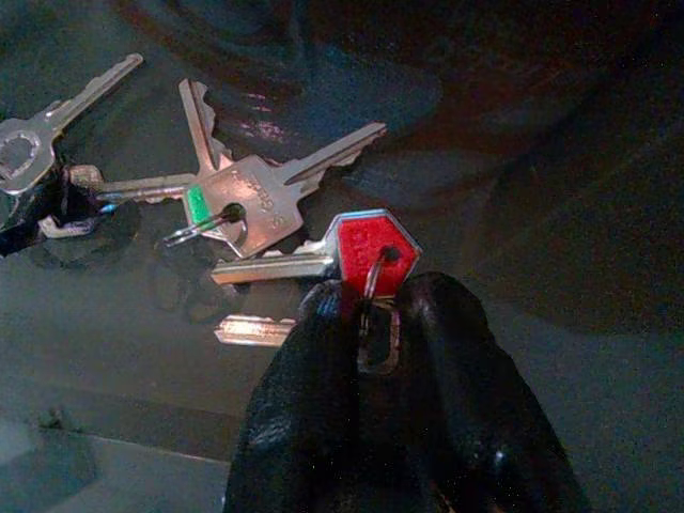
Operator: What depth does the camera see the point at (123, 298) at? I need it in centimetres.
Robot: About 11.9 centimetres
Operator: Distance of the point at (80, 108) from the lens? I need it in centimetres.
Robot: About 11.5 centimetres
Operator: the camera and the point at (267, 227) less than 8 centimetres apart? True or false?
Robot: False
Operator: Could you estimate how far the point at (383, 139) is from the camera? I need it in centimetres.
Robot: About 12.1 centimetres
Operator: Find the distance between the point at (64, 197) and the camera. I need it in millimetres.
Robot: About 113 millimetres
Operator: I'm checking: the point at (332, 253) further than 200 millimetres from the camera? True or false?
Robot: False
